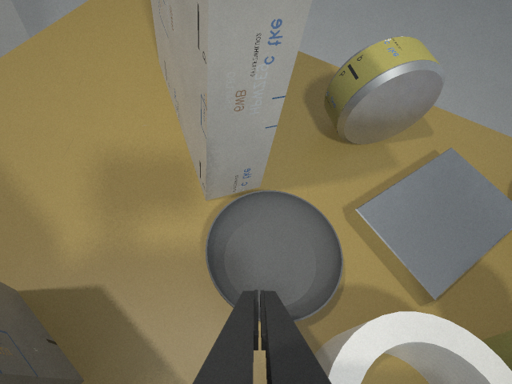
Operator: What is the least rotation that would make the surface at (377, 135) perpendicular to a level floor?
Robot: Approximately 0 deg
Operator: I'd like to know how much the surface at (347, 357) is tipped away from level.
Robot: Approximately 0 deg
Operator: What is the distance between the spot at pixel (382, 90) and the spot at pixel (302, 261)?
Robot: Approximately 12.9 centimetres
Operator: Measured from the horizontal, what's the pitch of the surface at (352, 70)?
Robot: Approximately 55 deg
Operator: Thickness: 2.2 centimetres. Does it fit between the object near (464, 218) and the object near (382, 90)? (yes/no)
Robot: Yes
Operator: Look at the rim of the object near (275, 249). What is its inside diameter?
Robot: Approximately 8.3 centimetres
